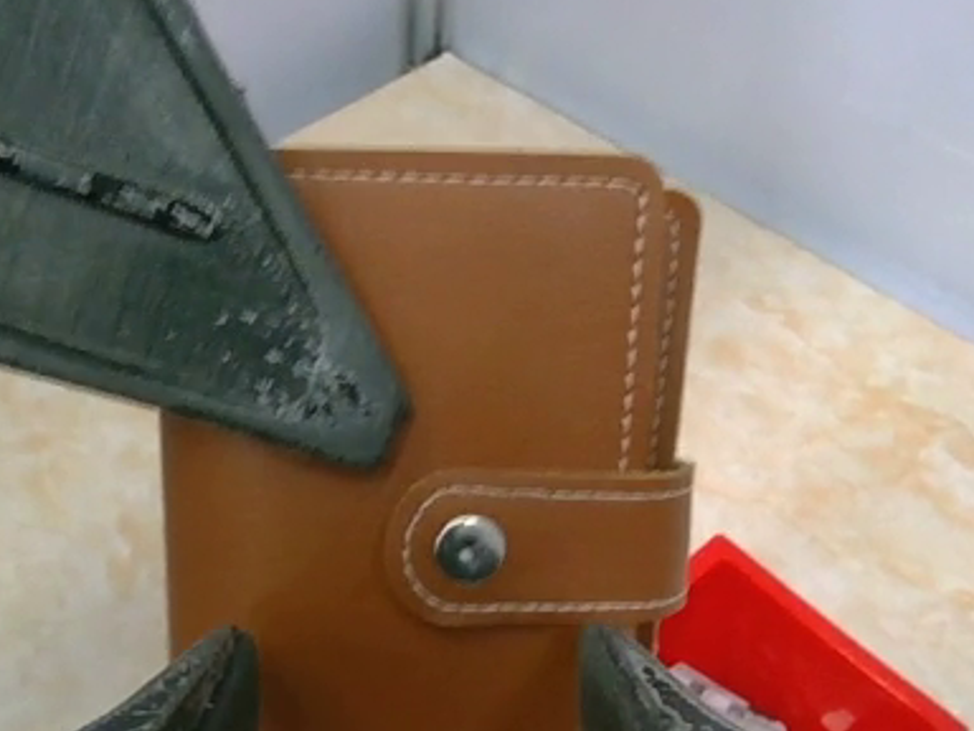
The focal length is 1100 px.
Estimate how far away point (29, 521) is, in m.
0.53
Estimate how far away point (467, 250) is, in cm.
14.3
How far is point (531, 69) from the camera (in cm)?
79.6
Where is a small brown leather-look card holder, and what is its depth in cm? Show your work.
Location: (419, 574)
Endpoints: (166, 511), (689, 522)
Apparent span = sqrt((689 - 166)**2 + (522 - 511)**2) = 523 px
Actual span ~ 7.4 cm
Depth = focal length * actual span / apparent span = 1100 * 7.4 / 523 = 15.6 cm
